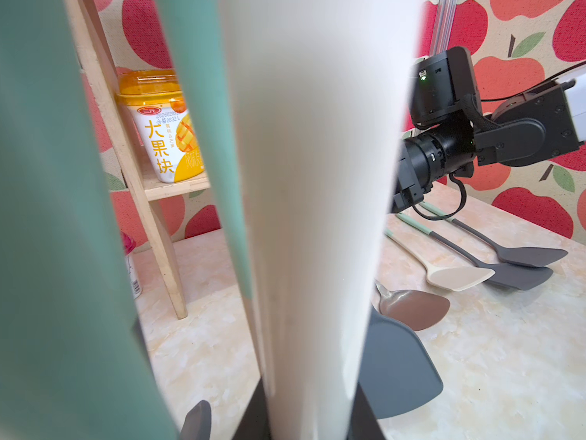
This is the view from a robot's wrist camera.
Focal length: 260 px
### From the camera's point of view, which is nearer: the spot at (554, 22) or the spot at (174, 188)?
The spot at (174, 188).

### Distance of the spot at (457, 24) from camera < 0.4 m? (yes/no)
No.

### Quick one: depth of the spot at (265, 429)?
0.066 m.

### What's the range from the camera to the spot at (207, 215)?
0.653 m.

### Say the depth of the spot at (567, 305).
0.407 m.

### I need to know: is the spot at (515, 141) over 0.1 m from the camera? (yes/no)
Yes.

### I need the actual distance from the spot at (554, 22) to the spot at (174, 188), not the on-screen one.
0.816 m.

